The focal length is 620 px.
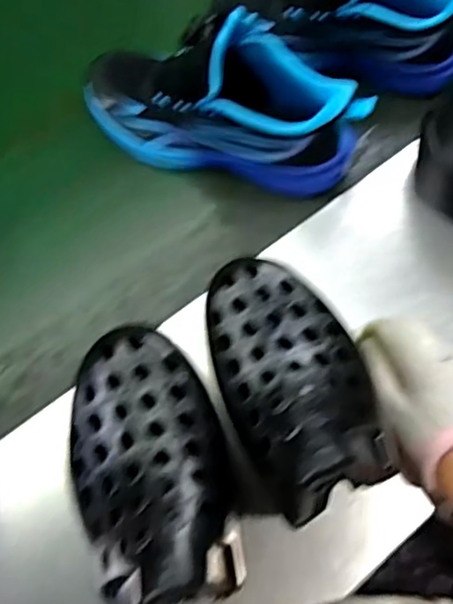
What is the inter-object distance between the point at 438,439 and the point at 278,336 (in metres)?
0.15

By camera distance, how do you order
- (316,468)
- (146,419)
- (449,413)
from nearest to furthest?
(316,468)
(146,419)
(449,413)

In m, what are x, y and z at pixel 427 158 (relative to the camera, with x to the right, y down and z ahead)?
(0.178, -0.127, 0.517)

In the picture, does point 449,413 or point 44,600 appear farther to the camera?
point 44,600

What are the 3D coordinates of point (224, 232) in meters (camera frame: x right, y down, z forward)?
(-0.001, -0.066, 0.564)

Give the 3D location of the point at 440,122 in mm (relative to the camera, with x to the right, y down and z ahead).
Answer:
(179, -149, 484)

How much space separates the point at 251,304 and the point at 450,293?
0.24 metres

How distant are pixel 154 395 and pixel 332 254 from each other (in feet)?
0.82

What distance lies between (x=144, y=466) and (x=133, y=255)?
27.1cm

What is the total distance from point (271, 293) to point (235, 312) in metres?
0.02

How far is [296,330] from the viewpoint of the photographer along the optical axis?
36.0 cm

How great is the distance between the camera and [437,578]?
18.52 inches

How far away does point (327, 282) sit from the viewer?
0.54 metres

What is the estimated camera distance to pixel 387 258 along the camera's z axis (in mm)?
543

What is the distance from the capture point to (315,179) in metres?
0.54

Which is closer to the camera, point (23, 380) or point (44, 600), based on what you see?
point (44, 600)

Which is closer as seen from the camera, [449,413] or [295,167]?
[449,413]

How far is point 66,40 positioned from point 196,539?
1.01 metres

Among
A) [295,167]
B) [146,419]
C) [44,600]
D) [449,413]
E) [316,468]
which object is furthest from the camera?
[295,167]

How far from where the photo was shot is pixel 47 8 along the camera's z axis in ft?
3.44

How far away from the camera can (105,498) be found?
34.8 cm

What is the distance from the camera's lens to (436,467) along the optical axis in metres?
0.43

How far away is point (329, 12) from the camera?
0.52 m
